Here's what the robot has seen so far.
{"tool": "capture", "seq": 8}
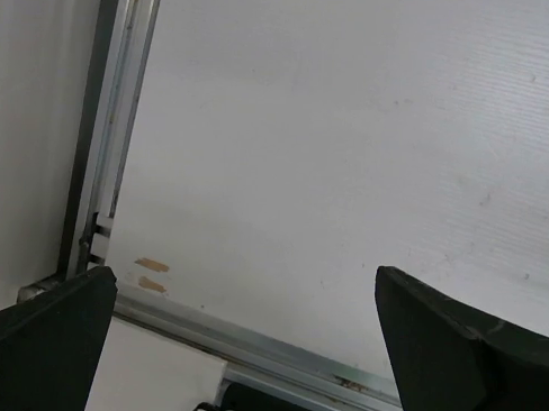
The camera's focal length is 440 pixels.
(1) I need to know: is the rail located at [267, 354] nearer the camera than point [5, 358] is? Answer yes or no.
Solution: No.
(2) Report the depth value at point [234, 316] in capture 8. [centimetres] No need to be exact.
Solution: It's roughly 37 cm from the lens.
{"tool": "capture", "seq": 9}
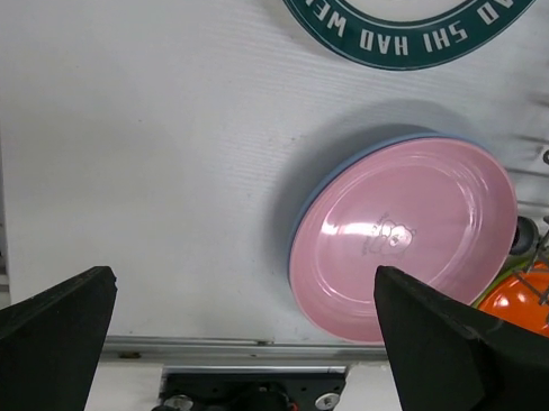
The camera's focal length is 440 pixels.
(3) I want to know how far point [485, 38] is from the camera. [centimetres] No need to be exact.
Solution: The camera is 29 cm from point [485, 38].
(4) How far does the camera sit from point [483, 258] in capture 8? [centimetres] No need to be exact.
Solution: Its depth is about 32 cm.
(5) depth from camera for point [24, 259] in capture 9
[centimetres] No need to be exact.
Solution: Maybe 33 cm.
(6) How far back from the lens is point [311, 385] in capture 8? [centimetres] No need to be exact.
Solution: Depth: 36 cm.
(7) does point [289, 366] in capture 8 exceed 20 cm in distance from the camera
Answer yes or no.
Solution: Yes.
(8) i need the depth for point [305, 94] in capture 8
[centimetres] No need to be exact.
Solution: Around 33 cm.
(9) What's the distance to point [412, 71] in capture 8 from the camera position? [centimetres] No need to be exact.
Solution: Somewhere near 32 cm.
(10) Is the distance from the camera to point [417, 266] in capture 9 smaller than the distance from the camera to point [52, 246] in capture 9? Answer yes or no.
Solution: No.
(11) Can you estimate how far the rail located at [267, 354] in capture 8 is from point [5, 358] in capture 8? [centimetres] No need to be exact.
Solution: Roughly 30 cm in a straight line.
